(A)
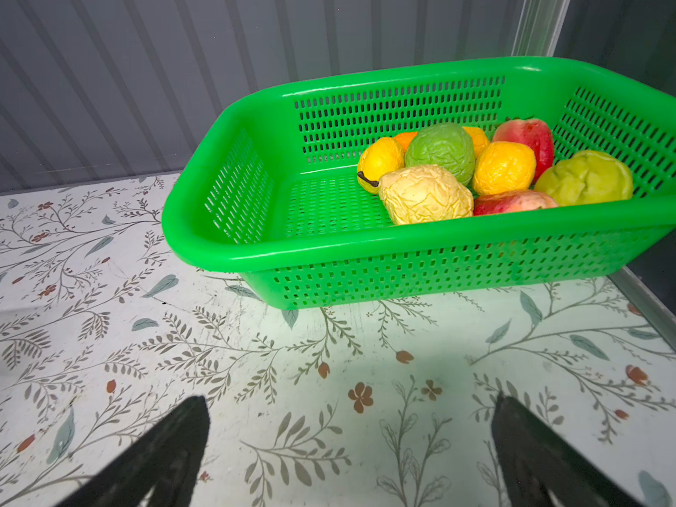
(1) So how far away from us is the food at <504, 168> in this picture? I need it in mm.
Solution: Around 260 mm.
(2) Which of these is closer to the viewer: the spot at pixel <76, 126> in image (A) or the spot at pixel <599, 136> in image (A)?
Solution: The spot at pixel <599, 136> in image (A).
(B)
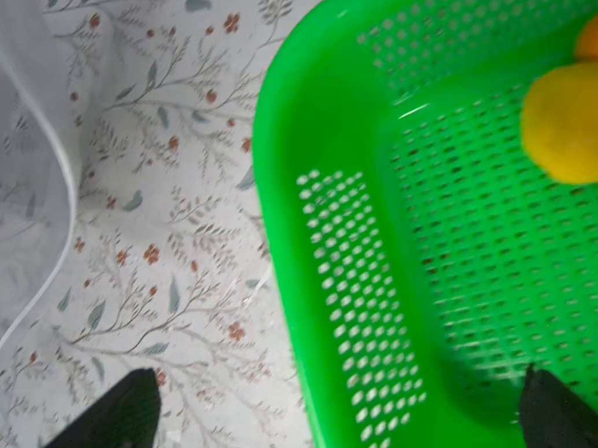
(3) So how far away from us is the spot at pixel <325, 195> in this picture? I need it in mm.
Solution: The camera is 212 mm from the spot at pixel <325, 195>.
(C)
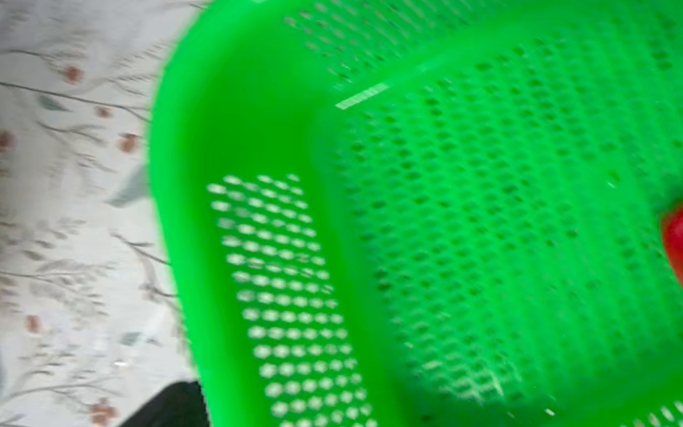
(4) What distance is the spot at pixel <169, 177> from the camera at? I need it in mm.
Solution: Roughly 237 mm.
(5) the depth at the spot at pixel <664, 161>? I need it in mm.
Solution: It's about 265 mm away.
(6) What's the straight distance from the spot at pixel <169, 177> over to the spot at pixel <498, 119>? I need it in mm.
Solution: It's about 165 mm.
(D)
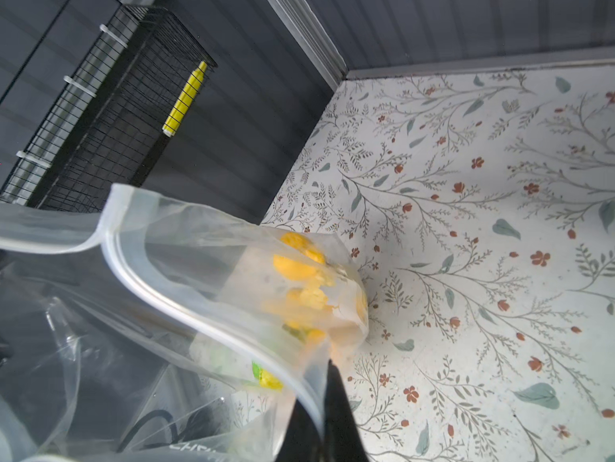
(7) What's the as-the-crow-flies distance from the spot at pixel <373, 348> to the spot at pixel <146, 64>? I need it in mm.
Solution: Somewhere around 564 mm.
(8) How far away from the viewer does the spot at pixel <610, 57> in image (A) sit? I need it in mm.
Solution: Roughly 280 mm from the viewpoint.
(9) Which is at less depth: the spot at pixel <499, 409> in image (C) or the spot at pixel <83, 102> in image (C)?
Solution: The spot at pixel <499, 409> in image (C) is in front.
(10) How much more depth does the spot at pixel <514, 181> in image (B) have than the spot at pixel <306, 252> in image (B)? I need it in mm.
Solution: Depth difference is 32 mm.
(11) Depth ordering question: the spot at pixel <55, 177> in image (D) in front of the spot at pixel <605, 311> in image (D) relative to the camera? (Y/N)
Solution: N
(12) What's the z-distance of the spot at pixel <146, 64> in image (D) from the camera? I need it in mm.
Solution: Somewhere near 475 mm.
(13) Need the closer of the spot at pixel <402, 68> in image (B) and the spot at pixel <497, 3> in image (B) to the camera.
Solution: The spot at pixel <497, 3> in image (B), by the look of it.
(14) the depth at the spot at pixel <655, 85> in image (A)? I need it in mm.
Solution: Maybe 241 mm.
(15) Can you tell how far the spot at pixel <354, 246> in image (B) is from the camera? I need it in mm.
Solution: Roughly 222 mm.
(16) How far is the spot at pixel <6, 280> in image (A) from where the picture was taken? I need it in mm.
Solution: Estimated at 315 mm.
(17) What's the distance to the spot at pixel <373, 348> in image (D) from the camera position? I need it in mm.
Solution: Depth: 359 mm.
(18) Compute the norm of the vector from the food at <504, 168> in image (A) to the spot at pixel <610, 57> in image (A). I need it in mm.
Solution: 168 mm
